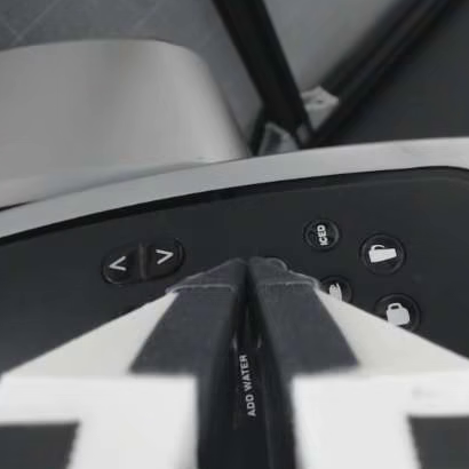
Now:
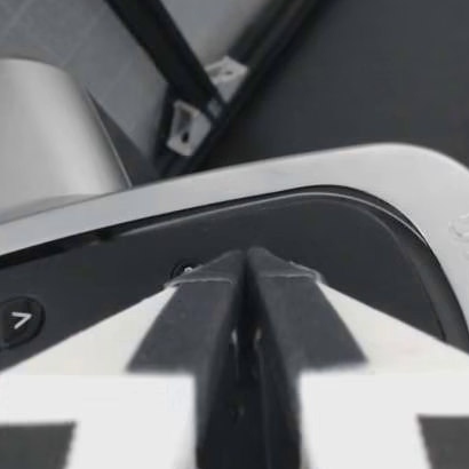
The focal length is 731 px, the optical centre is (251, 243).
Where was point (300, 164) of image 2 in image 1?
[431, 146]
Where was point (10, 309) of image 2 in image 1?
[155, 247]
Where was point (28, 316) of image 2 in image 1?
[170, 254]
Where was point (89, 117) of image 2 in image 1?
[224, 100]
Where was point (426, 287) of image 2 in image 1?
out of view
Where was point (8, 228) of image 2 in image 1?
[156, 179]
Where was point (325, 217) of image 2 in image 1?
[452, 194]
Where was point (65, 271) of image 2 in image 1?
[207, 219]
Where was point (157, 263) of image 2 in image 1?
[293, 220]
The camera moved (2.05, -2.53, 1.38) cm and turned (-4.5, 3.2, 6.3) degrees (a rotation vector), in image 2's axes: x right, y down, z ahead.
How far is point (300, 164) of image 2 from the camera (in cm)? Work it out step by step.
Match in image 1: (431, 146)
Lens distortion: small
Without the rotation = (431, 146) rotated by (4.5, -3.2, -6.3) degrees = (376, 71)
Disparity in y = 71 - 164 = -93 px
Pixels from centre = 71 - 243 = -172 px
Depth = (focal length × move down - pixels from centre × move ahead) / disparity = (731 × (-2.53) - (-172) × 1.38) / (-93) = (-1849.43 - (-237.36)) / (-93) = -1612.07 / (-93) = 17.3 cm
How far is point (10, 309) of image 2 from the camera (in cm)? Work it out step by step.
Match in image 1: (155, 247)
Lens distortion: small
Without the rotation = (155, 247) rotated by (4.5, -3.2, -6.3) degrees = (111, 202)
Disparity in y = 202 - 309 = -107 px
Pixels from centre = 202 - 243 = -41 px
Depth = (focal length × move down - pixels from centre × move ahead) / disparity = (731 × (-2.53) - (-41) × 1.38) / (-107) = (-1849.43 - (-56.58)) / (-107) = -1792.85 / (-107) = 16.8 cm
